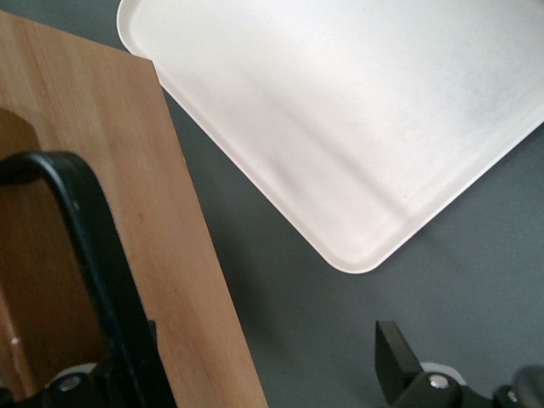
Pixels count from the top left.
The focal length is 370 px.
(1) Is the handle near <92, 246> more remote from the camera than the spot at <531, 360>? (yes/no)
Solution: No.
